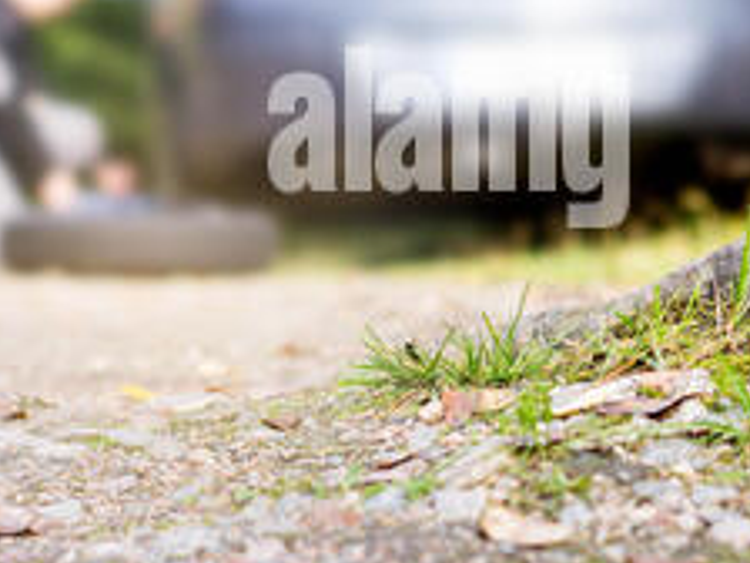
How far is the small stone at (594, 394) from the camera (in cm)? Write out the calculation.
Opposite edges: (550, 407), (638, 393)
True size ≈ 13.8 cm
Size in pixels = √((638 - 550)² + (407 - 393)²) = 89 px
Focal length ≈ 1620 px
Depth = focal length · true size / size in pixels = 1620 · 13.8 / 89 = 251.2 cm
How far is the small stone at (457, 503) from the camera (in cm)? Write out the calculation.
Opposite edges: (432, 505), (486, 505)
True size ≈ 7.6 cm
Size in pixels = 486 - 432 = 54 px
Depth = focal length · true size / size in pixels = 1620 · 7.6 / 54 = 228.0 cm
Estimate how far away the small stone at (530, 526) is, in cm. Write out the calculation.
Opposite edges: (478, 518), (568, 543)
True size ≈ 12.6 cm
Size in pixels = √((568 - 478)² + (543 - 518)²) = 93 px
Depth = focal length · true size / size in pixels = 1620 · 12.6 / 93 = 219.5 cm
